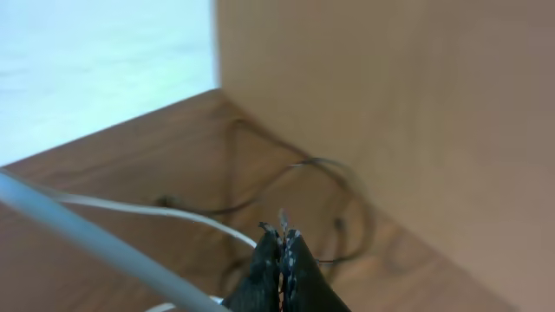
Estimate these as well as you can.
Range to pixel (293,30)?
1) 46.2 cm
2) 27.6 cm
1
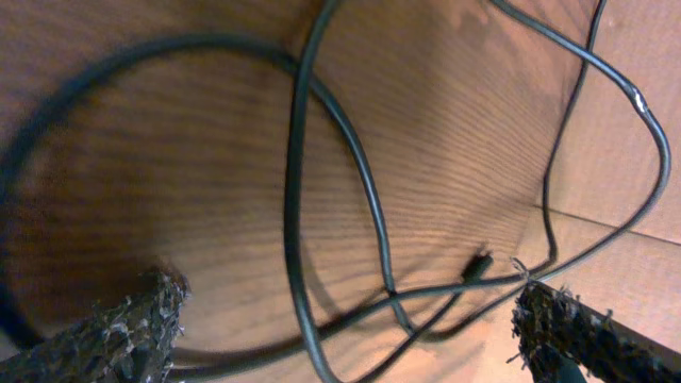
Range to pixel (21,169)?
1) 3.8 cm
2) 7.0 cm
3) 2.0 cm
2
